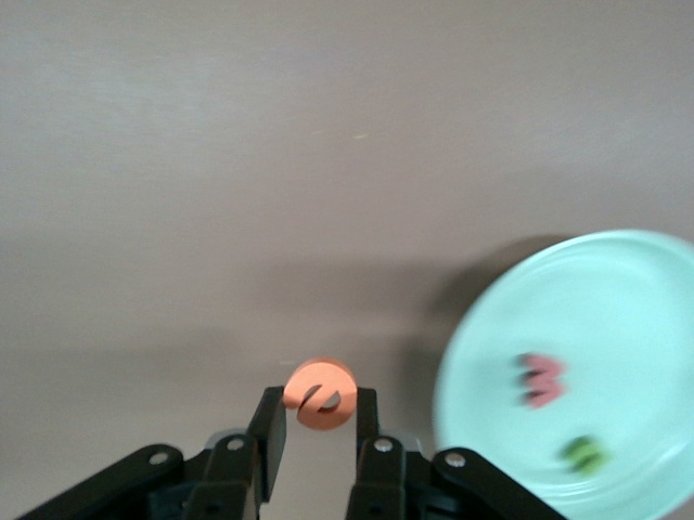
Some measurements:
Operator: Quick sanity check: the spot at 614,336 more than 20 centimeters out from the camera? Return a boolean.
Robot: true
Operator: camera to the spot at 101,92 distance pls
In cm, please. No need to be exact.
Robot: about 22 centimeters
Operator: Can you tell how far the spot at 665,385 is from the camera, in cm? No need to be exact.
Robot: about 27 centimeters
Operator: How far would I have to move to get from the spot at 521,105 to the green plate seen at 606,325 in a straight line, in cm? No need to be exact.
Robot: about 15 centimeters
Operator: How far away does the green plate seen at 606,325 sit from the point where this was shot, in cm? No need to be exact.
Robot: about 26 centimeters
